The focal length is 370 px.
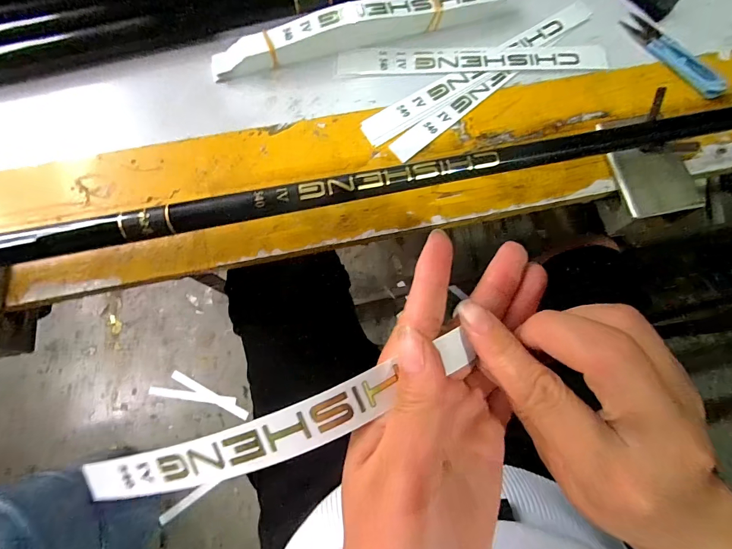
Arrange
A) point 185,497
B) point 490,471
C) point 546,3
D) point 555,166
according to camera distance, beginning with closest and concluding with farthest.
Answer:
1. point 490,471
2. point 555,166
3. point 546,3
4. point 185,497

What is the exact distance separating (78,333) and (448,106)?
1071 mm

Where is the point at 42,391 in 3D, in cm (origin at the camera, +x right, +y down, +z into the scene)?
(-80.7, 29.3, 92.2)

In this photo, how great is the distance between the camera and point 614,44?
1.050 feet

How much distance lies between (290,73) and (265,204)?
13.8cm

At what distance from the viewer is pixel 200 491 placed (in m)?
0.894

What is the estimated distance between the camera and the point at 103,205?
0.284 meters

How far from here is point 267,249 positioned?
0.276 metres

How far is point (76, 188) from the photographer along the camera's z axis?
0.287m

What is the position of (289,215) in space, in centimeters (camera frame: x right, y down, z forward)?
(-5.9, -4.5, 28.4)

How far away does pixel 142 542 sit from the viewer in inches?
33.62

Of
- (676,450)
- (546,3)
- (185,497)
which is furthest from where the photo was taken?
(185,497)

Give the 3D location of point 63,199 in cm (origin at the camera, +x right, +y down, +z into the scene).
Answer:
(-23.4, -5.8, 28.6)

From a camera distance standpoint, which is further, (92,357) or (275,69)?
(92,357)

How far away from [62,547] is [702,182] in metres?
1.428

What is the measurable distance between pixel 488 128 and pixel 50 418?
1178 mm

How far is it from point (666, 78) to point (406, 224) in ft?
0.832

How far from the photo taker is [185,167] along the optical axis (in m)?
0.293

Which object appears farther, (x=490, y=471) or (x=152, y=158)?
(x=152, y=158)

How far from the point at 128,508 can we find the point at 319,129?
1059 millimetres

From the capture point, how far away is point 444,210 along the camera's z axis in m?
0.286

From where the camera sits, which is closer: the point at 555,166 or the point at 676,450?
the point at 676,450

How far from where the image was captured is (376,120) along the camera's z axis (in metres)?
0.304
